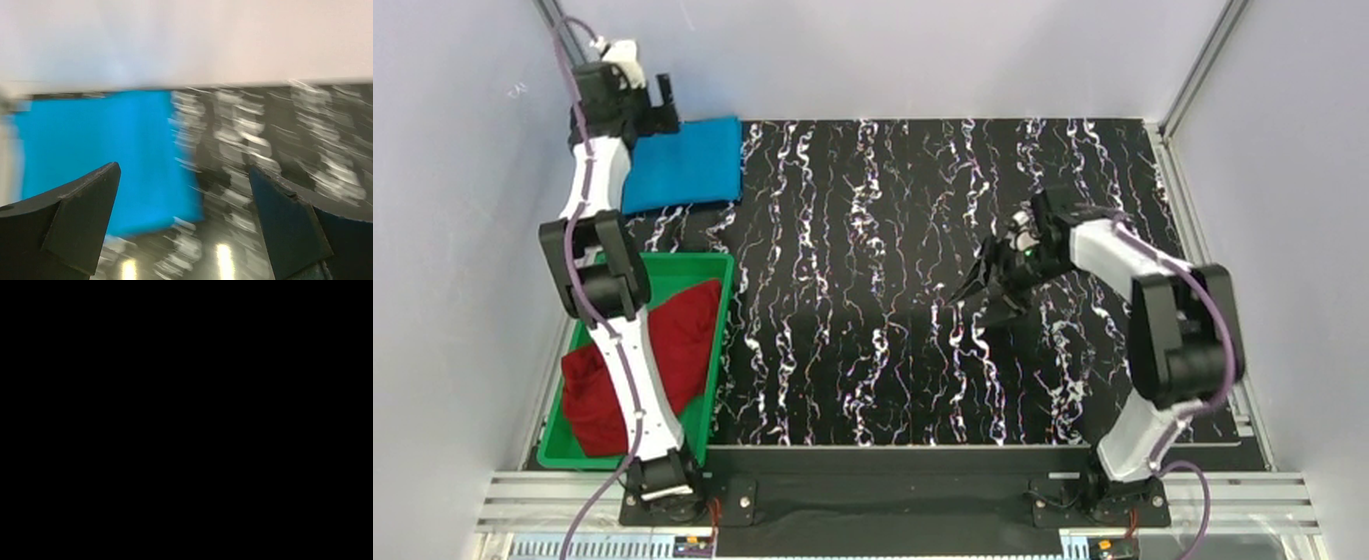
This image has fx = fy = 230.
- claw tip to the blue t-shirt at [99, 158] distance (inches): 9.4
